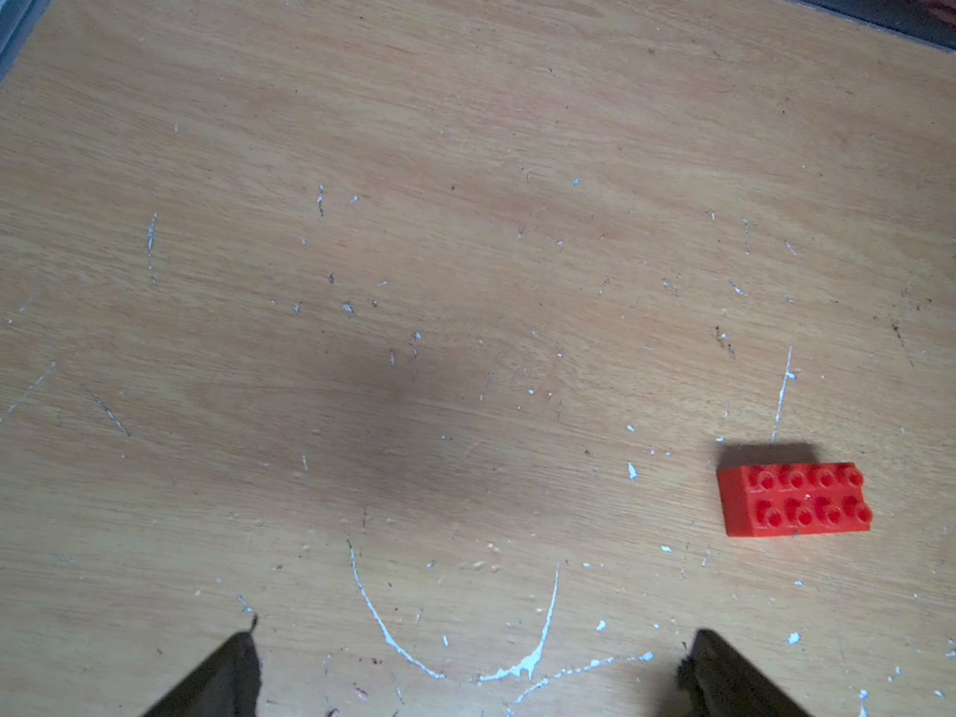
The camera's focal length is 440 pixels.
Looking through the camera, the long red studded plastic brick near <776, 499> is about 21.8 cm away.
